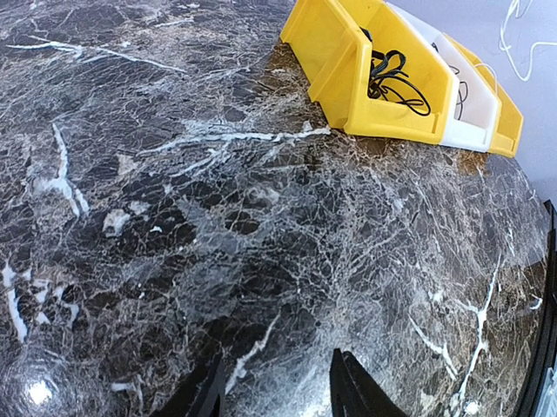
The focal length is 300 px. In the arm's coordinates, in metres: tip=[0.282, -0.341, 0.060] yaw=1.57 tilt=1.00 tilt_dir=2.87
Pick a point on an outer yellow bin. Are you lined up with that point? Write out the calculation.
Outer yellow bin: at (327, 41)
Where the gripper would land if lowered straight down: (240, 367)
Offset right in the picture ≈ 0.048 m
Offset up in the picture ≈ 0.230 m
Picture right, in the arm's axes = (cos(yaw), sin(yaw)) = (cos(1.57), sin(1.57)) = (0.001, 1.000)
Picture up, in the arm's axes = (-sin(yaw), cos(yaw)) = (-1.000, 0.001)
Move = offset right × picture right + offset up × picture up = 0.048 × (0.001, 1.000) + 0.230 × (-1.000, 0.001) = (-0.230, 0.048) m
Goal = tip + move = (0.282, -0.341) + (-0.230, 0.048) = (0.052, -0.293) m
Length of the move = √((-0.230)² + 0.048²) = 0.235 m
Lined up (within 0.02 m)? 0.235 ≥ 0.02, so no
